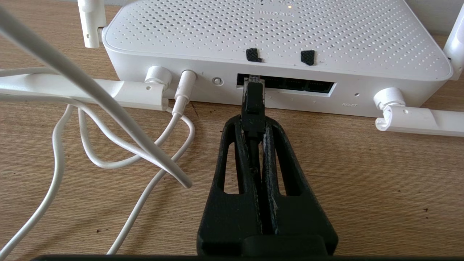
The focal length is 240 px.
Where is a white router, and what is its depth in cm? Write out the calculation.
Location: (275, 33)
Edges: (110, 58), (449, 58)
Span in pixels = 449 - 110 = 339 px
True span: about 19.0 cm
Distance from the camera = focal length * true span / span in pixels = 240 * 19.0 / 339 = 13.5 cm
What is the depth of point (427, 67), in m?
0.127
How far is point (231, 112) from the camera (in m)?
0.143
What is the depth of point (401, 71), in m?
0.124
